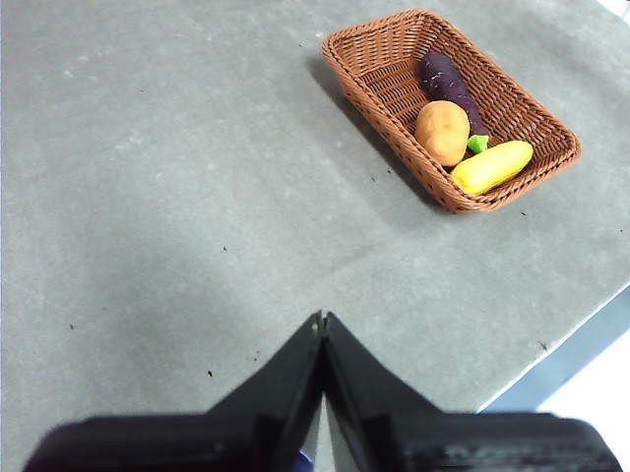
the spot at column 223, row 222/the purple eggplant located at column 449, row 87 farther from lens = purple eggplant located at column 449, row 87
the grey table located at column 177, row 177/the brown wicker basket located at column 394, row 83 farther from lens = brown wicker basket
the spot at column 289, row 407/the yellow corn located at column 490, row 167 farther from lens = yellow corn located at column 490, row 167
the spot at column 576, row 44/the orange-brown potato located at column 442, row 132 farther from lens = spot at column 576, row 44
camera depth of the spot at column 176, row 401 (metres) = 0.362
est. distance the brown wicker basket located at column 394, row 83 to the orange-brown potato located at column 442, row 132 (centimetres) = 15.0
